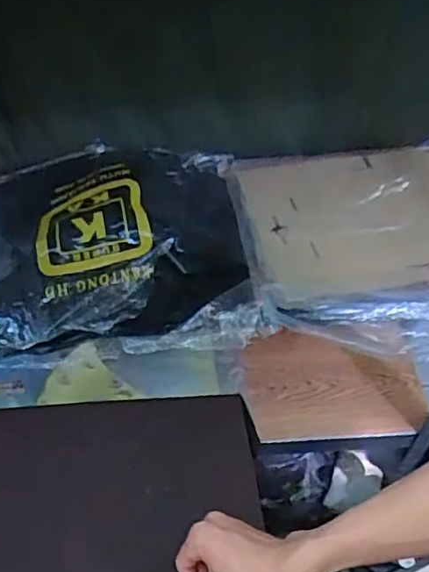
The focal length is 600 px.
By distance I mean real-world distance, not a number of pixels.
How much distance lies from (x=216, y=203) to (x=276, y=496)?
74.7 cm

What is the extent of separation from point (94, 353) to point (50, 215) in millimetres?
213

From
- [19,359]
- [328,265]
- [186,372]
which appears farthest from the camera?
[186,372]

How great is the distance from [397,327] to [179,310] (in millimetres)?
277

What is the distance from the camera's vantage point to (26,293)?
75.2cm

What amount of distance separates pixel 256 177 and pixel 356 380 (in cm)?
45.4

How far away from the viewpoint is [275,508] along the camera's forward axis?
1.306 meters

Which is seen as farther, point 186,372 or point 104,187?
point 186,372

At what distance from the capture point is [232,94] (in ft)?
3.015

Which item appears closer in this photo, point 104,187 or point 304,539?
point 304,539

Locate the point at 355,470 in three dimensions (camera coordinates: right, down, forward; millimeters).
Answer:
(325, 437, 1402)

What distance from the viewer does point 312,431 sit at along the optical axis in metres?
1.085

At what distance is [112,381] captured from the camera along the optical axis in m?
1.096

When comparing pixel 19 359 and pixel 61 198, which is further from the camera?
pixel 61 198

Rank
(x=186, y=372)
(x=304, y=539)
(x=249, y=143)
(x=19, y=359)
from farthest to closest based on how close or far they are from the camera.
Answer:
1. (x=186, y=372)
2. (x=249, y=143)
3. (x=19, y=359)
4. (x=304, y=539)

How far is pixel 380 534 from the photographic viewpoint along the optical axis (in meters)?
0.489

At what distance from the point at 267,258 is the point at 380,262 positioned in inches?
5.55

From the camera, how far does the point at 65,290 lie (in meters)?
0.758

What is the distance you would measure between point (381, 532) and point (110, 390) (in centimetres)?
69.5

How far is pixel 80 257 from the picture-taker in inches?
30.93

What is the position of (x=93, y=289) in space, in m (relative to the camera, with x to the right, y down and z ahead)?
(-0.156, 0.008, 0.763)

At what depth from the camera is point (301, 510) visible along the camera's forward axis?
1.319m

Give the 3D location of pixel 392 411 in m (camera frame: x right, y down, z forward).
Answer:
(0.321, 0.236, 1.128)
